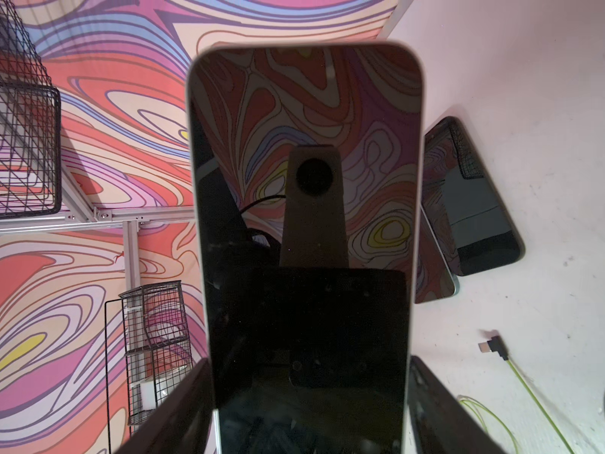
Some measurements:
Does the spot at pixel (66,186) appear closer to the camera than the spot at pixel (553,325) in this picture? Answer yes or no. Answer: No
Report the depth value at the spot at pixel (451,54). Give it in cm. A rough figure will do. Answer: 26
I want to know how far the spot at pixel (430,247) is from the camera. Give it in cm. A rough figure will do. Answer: 30
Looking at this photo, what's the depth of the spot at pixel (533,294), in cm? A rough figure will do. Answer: 22
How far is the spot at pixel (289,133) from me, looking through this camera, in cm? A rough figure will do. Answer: 8
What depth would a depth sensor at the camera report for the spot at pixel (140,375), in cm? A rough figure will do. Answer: 57
